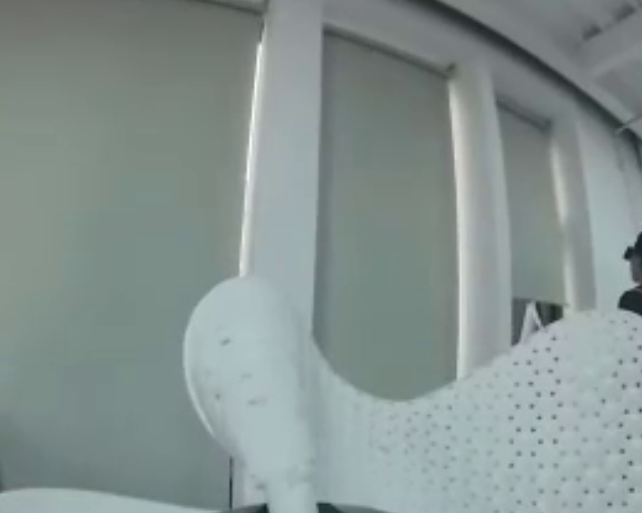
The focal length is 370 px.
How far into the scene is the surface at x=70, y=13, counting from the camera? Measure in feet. Approximately 4.2 ft
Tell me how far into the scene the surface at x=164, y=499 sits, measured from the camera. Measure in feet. Approximately 3.4 ft
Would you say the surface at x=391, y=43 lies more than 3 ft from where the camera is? Yep
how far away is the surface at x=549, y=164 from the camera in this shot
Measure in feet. Approximately 7.3 ft
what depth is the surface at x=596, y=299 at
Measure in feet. Approximately 6.2 ft
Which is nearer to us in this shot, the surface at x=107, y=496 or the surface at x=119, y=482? The surface at x=107, y=496
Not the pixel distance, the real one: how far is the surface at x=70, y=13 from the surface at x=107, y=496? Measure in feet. Approximately 6.0 ft
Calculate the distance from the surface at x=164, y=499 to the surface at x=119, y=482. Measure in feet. Approximately 0.5 ft
